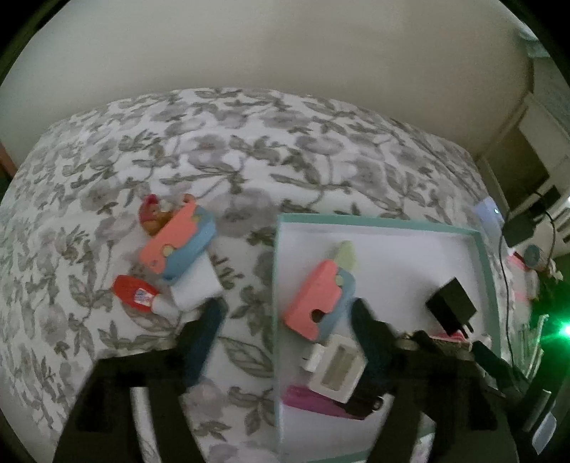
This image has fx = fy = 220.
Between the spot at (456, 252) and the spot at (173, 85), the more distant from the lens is the spot at (173, 85).
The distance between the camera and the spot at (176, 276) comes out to 15.6 cm.
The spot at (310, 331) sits 16.4 cm from the camera.
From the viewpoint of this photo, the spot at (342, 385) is 13.9 cm away.
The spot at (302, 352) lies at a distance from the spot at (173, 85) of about 54.8 cm.
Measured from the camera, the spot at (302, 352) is 17.3 cm away.
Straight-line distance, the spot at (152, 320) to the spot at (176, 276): 6.4 cm.
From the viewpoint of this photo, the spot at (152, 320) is 17.2 cm away.
